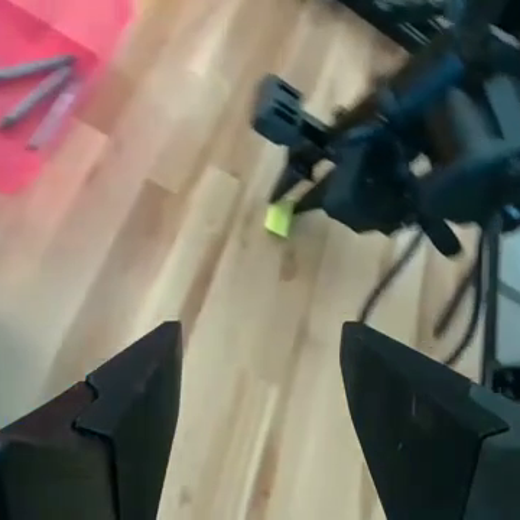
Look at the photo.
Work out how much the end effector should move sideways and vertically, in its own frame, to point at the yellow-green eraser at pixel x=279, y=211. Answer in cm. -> 3.9 to the right and 5.2 down
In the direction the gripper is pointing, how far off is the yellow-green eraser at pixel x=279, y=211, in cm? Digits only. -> 35.1
